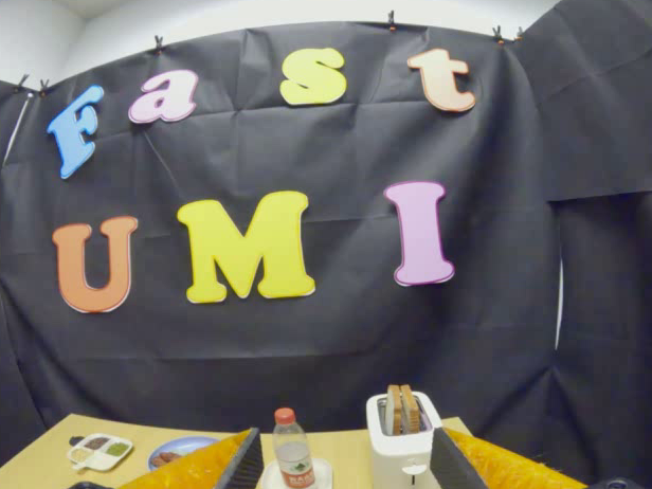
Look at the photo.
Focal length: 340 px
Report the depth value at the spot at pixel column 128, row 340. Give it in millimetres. Approx. 801 millimetres.
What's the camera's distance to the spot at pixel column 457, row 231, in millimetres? Approx. 818 millimetres.
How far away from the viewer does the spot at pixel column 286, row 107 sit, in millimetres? Approx. 866 millimetres.
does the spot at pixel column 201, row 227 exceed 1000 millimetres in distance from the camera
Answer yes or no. No.
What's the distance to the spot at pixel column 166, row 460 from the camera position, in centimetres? Approx. 49.9 centimetres.
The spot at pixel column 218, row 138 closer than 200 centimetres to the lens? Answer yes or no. Yes.
